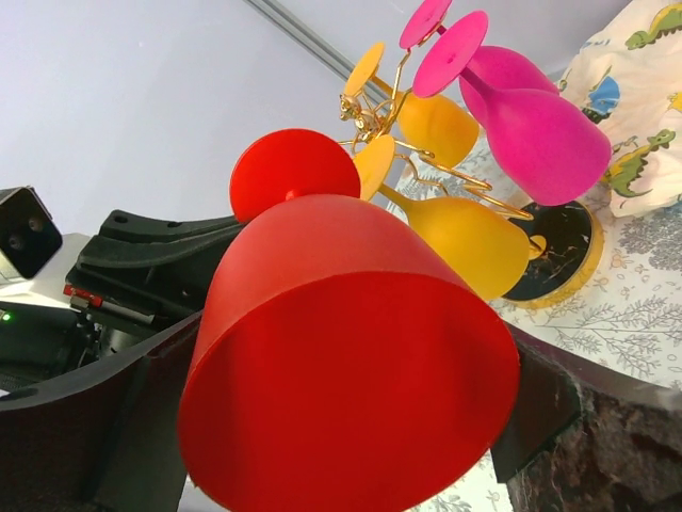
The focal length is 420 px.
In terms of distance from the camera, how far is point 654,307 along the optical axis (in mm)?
406

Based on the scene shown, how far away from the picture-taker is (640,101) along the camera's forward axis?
470 millimetres

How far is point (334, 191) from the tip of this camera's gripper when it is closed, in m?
0.11

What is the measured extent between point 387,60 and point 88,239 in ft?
2.53

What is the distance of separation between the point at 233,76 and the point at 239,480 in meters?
0.88

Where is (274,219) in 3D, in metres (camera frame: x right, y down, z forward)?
(-0.021, -0.012, 0.123)

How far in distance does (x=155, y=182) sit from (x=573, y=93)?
2.332 ft

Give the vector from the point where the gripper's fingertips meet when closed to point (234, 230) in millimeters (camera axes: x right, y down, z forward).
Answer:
(-62, -36, 91)

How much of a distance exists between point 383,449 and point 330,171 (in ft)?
0.51

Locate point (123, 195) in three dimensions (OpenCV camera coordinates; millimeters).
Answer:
(-409, -120, 764)

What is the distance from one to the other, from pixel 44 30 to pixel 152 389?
2.841 ft

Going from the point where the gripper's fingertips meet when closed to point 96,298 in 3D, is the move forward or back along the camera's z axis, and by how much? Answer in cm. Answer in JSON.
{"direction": "forward", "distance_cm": 8.2}

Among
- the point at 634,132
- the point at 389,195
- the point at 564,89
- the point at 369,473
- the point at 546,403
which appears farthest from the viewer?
the point at 564,89

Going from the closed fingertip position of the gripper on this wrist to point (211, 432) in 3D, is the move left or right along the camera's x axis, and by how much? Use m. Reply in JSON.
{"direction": "left", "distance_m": 0.031}

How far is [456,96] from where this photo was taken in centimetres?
89.1

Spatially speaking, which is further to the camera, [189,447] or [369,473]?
[369,473]

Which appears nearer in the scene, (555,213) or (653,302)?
(653,302)

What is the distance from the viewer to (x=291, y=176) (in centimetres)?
22.9

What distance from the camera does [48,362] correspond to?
0.27 m

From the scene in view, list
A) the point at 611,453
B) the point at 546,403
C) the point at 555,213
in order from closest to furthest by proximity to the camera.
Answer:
the point at 611,453
the point at 546,403
the point at 555,213

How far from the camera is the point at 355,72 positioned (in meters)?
0.52

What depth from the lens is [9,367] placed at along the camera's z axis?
0.863ft

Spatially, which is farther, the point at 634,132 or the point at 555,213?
the point at 555,213

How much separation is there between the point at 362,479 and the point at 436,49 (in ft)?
1.10

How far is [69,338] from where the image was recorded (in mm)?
275

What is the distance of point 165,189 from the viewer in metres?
0.80

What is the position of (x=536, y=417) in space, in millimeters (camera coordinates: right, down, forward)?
(43, 35, 92)
